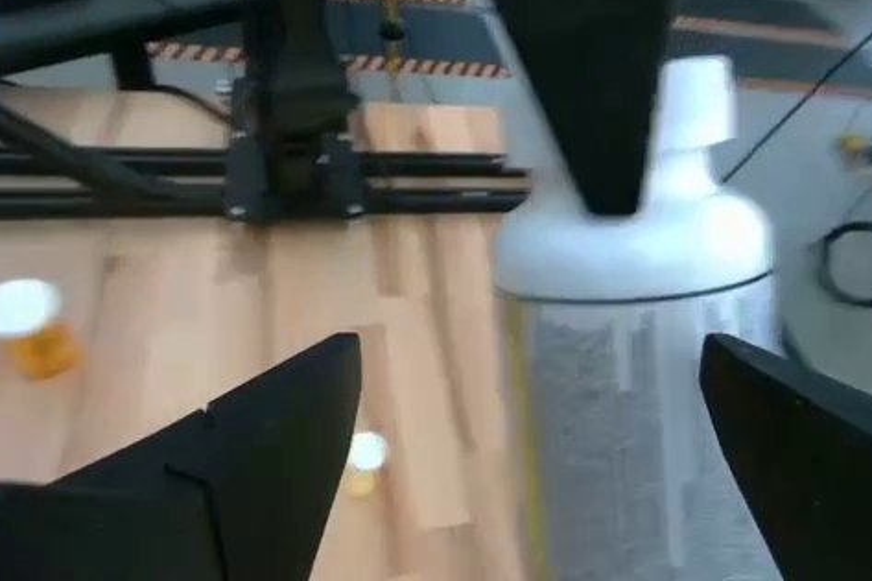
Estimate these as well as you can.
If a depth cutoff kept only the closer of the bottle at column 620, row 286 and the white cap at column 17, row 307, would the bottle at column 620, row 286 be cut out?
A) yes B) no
B) no
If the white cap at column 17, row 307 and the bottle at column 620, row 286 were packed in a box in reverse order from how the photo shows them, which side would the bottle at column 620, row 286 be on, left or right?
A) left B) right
A) left
